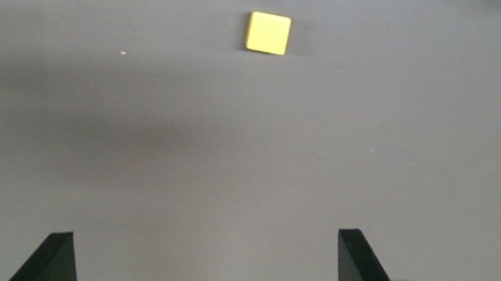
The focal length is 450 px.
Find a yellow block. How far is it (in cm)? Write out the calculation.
Pixel: (269, 32)
Opposite edges: (249, 29), (287, 37)
Apparent size = √((287 - 249)² + (37 - 29)²) = 39 px
Real size ≈ 5.1 cm
Distance from the camera = focal length · real size / apparent size = 450 · 5.1 / 39 = 58.8 cm
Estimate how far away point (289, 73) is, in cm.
63.8
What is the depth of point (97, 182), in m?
0.66
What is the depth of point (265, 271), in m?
0.69
